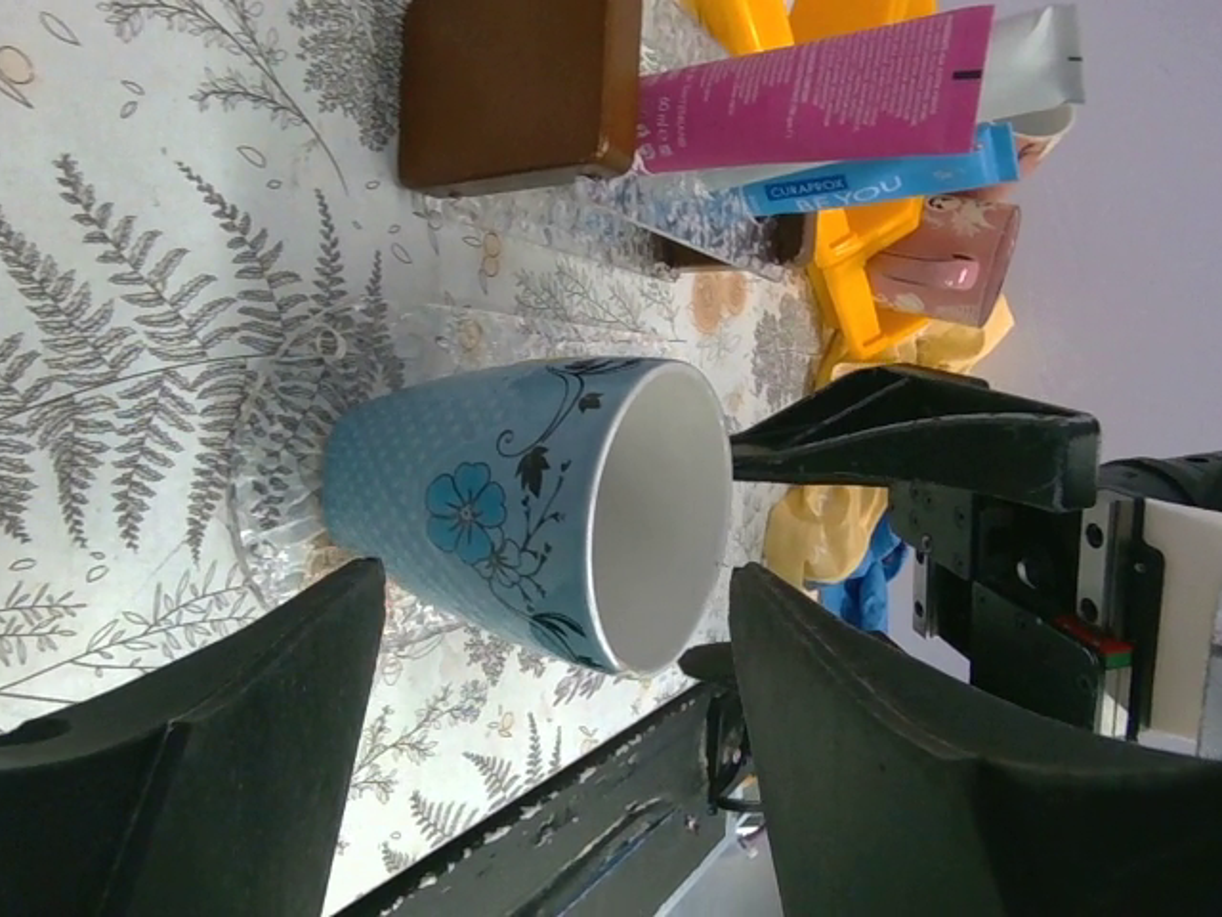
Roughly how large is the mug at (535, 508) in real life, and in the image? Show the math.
Actual size ≈ 12.1 cm
Endpoints: (321, 496), (727, 520)
Size in pixels = sqrt((727 - 321)^2 + (520 - 496)^2) = 407 px
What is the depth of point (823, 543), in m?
0.585
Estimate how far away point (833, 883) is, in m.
0.091
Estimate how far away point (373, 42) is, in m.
0.251
